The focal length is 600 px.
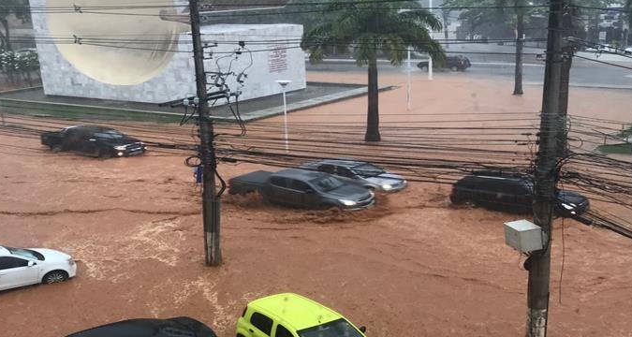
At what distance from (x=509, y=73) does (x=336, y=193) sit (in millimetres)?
31776

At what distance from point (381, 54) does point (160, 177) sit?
983 cm

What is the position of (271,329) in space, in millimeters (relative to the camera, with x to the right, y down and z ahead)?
(-683, 2449, 9258)

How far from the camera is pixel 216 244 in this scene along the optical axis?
45.6ft

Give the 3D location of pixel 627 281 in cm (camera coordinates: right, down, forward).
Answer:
(655, 237, 1246)

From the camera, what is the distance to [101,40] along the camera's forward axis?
37698 millimetres

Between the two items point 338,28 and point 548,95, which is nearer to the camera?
point 548,95

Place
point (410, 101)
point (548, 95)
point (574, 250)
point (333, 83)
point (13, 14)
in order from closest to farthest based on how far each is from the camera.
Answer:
point (548, 95) < point (574, 250) < point (410, 101) < point (333, 83) < point (13, 14)

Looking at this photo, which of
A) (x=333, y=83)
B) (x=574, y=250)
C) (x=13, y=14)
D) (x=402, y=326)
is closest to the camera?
(x=402, y=326)

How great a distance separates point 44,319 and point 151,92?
81.0 feet

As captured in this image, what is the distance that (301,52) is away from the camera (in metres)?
37.8

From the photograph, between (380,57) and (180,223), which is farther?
(380,57)

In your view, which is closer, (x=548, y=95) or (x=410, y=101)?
(x=548, y=95)

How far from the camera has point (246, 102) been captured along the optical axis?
34442 millimetres

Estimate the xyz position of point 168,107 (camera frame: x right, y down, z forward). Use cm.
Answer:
(-830, -345, 3381)

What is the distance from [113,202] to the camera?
19.0 m

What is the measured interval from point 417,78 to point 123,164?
26.0 meters

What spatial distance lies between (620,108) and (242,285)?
79.9 ft

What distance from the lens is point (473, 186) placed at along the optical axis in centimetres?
1691

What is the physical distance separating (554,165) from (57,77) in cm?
3636

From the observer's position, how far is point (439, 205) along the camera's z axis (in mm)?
17471

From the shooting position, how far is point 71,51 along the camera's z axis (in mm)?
38098

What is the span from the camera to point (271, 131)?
26.3 metres
